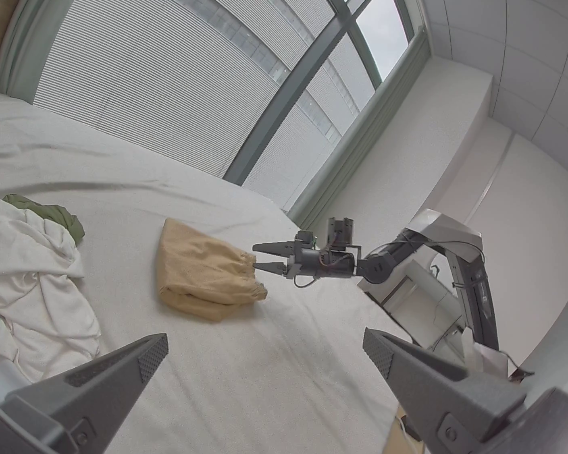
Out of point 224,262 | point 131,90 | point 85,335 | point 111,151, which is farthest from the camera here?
point 131,90

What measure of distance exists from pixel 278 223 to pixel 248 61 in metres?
1.056

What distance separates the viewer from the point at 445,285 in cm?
194.3

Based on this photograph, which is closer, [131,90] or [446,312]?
[131,90]

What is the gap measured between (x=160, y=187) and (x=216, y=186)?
0.474m

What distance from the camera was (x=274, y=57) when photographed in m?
1.177

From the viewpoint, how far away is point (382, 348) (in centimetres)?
7.1

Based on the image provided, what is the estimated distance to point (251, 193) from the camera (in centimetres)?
150.3

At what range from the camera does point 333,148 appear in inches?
76.60

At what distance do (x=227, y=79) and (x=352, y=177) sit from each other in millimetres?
1544

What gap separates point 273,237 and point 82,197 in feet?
2.503

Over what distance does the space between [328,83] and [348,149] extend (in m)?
0.618

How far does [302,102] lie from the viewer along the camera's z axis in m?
1.445

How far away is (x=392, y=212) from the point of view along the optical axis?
191.2 cm

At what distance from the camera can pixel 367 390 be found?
17.06 inches

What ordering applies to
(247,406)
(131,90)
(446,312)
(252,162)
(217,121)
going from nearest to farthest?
(247,406)
(131,90)
(217,121)
(252,162)
(446,312)

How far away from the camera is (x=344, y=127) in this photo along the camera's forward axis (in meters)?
1.866

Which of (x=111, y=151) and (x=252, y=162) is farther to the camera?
(x=252, y=162)

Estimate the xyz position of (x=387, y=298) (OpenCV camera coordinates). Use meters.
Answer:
(1.252, 0.844, 2.324)

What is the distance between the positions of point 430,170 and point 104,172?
7.673 ft

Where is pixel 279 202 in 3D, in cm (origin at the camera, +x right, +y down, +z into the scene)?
(-3.6, -23.2, 193.0)

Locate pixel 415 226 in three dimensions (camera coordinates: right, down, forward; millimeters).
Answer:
(275, -2, 403)

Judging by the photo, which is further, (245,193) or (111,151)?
(245,193)
